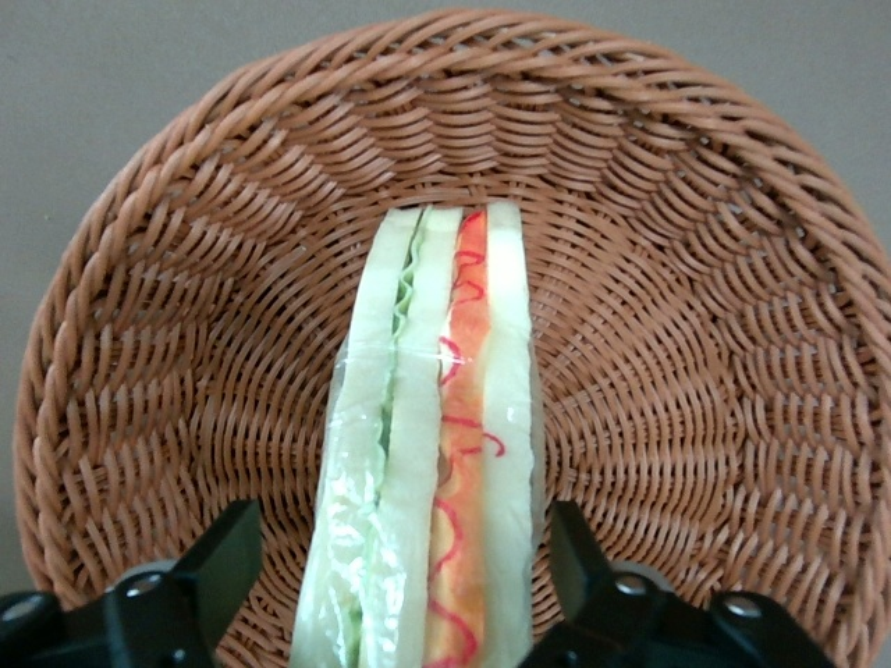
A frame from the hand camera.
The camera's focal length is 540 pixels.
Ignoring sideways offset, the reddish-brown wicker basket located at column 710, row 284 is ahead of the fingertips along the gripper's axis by 0.049m.
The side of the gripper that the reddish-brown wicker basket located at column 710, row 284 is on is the right.
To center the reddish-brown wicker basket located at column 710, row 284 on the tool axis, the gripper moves 0.110m to the right and 0.066m up.
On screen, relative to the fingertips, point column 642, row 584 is lower.
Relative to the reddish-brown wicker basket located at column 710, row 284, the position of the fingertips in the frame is lower.
